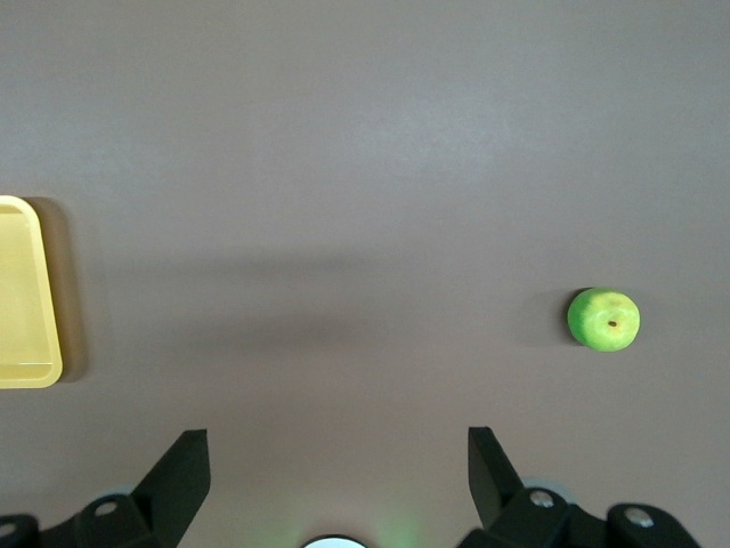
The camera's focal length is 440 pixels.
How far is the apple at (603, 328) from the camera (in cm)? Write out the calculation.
Real span ~ 7.9 cm
Edge pixels: (603, 288), (603, 351)
Span in the image = 351 - 288 = 63 px
Depth = focal length * real span / span in the image = 440 * 7.9 / 63 = 55.2 cm
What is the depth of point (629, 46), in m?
0.539
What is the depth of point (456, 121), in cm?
56.0
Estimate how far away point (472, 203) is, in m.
0.580
